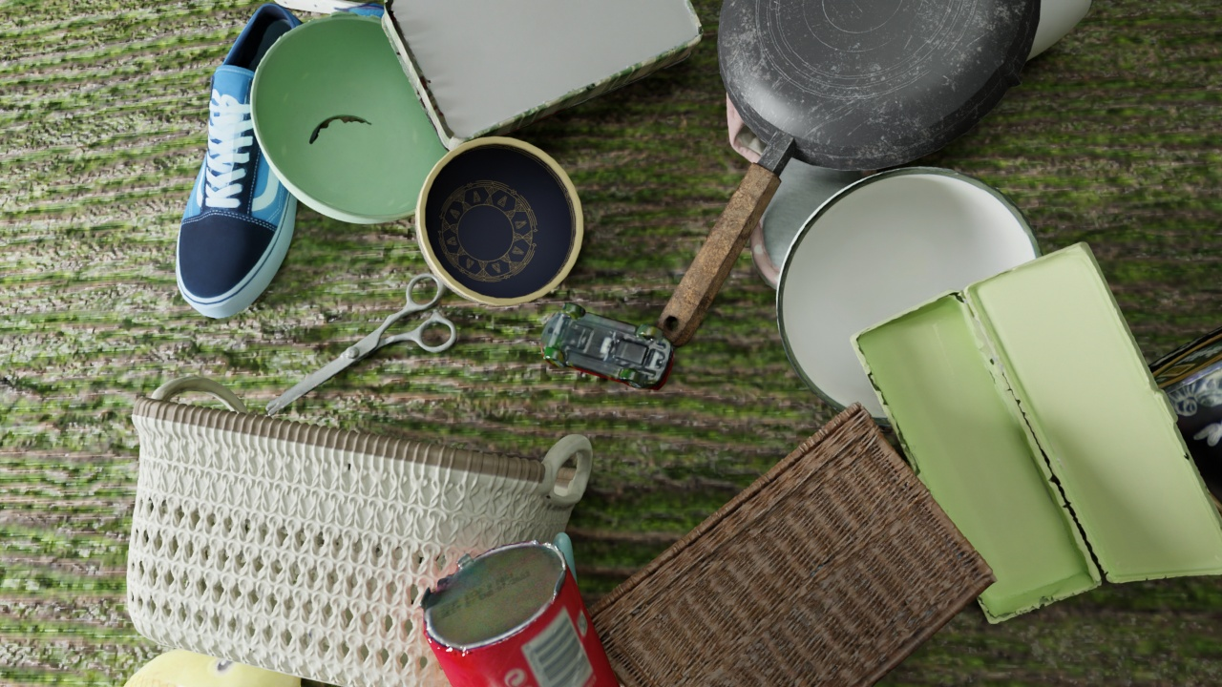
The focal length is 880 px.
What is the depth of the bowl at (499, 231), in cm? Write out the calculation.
Edge pixels: (415, 221), (583, 221)
Physical span parallel to the image plane ~ 11.7 cm
Apparent span = 583 - 415 = 168 px
Distance from the camera = focal length * physical span / apparent span = 880 * 11.7 / 168 = 61.3 cm
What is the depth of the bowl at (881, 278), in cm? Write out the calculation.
Edge pixels: (980, 180), (799, 376)
Physical span parallel to the image plane ~ 16.3 cm
Apparent span = sqrt((980 - 799)**2 + (376 - 180)**2) = 267 px
Distance from the camera = focal length * physical span / apparent span = 880 * 16.3 / 267 = 53.7 cm
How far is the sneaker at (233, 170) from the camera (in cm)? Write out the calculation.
Edge pixels: (281, 5), (213, 317)
Physical span parallel to the image plane ~ 23.6 cm
Apparent span = sqrt((281 - 213)**2 + (317 - 5)**2) = 319 px
Distance from the camera = focal length * physical span / apparent span = 880 * 23.6 / 319 = 65.1 cm
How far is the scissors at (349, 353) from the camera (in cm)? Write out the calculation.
Edge pixels: (270, 415), (432, 274)
Physical span parallel to the image plane ~ 15.4 cm
Apparent span = sqrt((432 - 270)**2 + (415 - 274)**2) = 215 px
Distance from the camera = focal length * physical span / apparent span = 880 * 15.4 / 215 = 63.0 cm
